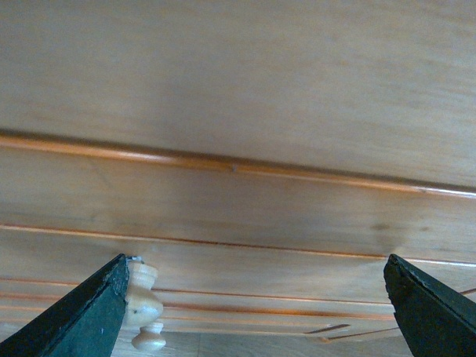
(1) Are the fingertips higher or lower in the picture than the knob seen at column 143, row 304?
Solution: higher
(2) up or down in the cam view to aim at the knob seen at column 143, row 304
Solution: down
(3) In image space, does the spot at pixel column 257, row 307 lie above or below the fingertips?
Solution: below
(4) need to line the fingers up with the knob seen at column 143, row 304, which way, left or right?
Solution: left
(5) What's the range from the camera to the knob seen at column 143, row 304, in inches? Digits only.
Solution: 4.1
